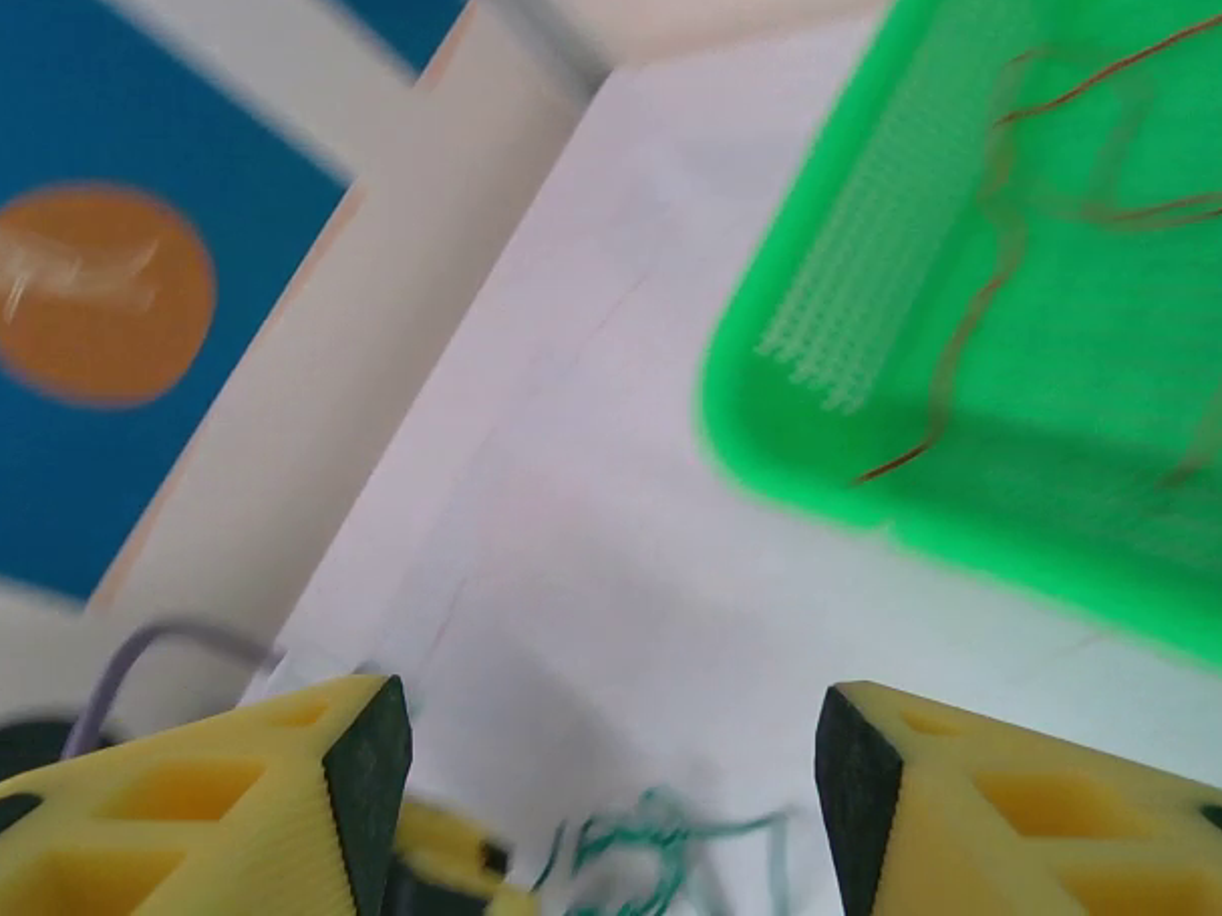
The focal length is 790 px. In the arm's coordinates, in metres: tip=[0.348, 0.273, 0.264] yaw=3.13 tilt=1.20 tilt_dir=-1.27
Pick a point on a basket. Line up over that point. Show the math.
Basket: at (908, 214)
Going straight down, the gripper lands at: (1092, 901)
Gap right in the picture ~ 0.020 m, after correcting for the viewing angle (in raw pixels, the point is left of the landing spot)
Gap up in the picture ~ 0.277 m
Picture right, in the arm's axes = (cos(yaw), sin(yaw)) = (cos(3.13), sin(3.13)) = (-1.000, 0.012)
Picture up, in the arm's axes = (-sin(yaw), cos(yaw)) = (-0.012, -1.000)
Move = gap right * picture right + gap up * picture up = 0.020 * (-1.000, 0.012) + 0.277 * (-0.012, -1.000) = (-0.023, -0.277) m
New position = tip + move = (0.348, 0.273) + (-0.023, -0.277) = (0.325, -0.004) m
Distance to move = sqrt((-0.023)**2 + (-0.277)**2) = 0.278 m
Lined up already (within 0.02 m)? 0.278 >= 0.02, so no
